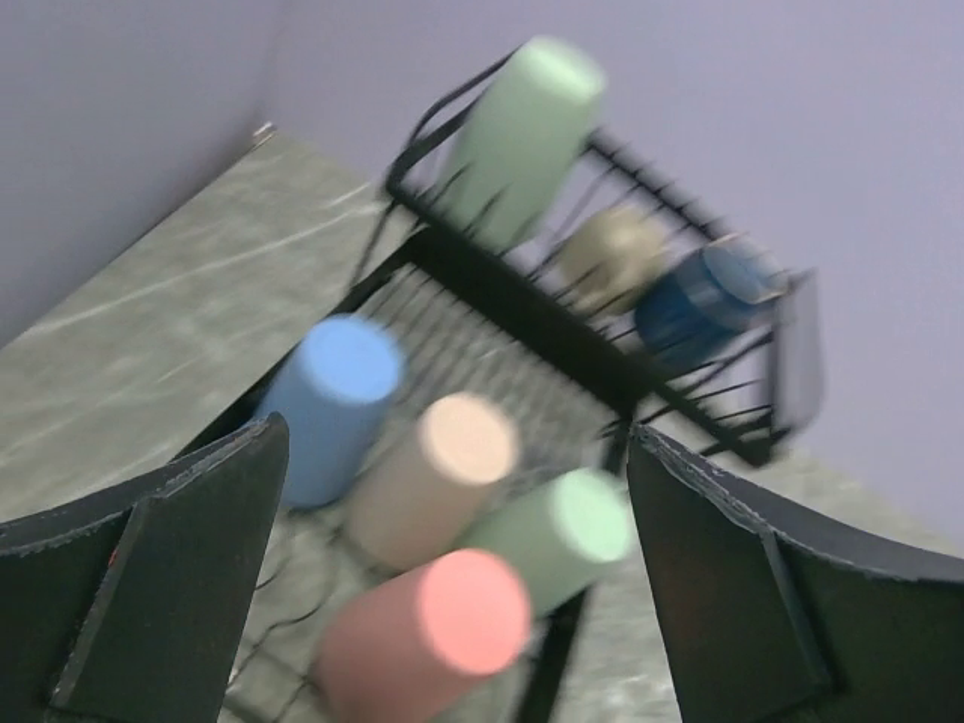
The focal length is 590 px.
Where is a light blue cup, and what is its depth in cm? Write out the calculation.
Position in the image: (333, 390)
Edge pixels: (273, 383), (375, 439)
Apparent size = √((375 - 273)² + (439 - 383)²) = 116 px
Physical size ≈ 7.0 cm
Distance from the camera = focal length × physical size / apparent size = 590 × 7.0 / 116 = 35.6 cm
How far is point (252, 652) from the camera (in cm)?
36.6
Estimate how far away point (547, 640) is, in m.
0.43
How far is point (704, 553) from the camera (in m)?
0.10
